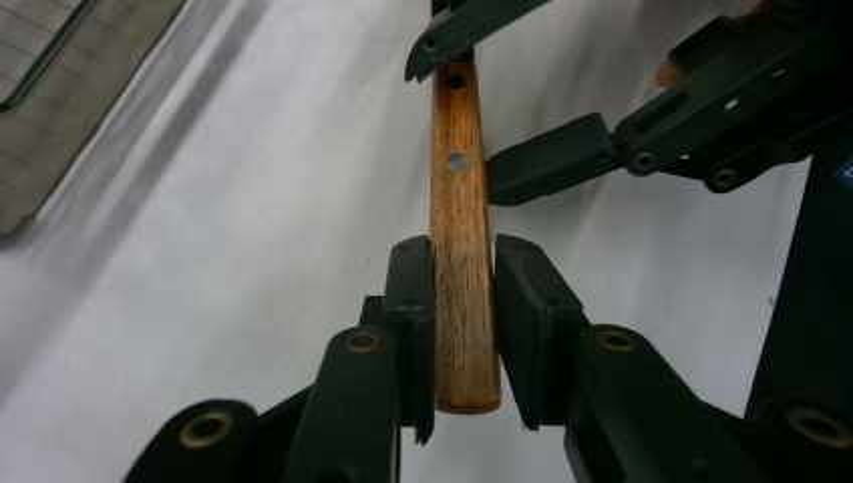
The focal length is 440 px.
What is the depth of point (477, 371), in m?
0.08
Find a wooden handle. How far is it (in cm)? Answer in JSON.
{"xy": [465, 345], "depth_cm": 8.3}
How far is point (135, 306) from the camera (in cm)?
13.6
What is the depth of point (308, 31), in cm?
15.9
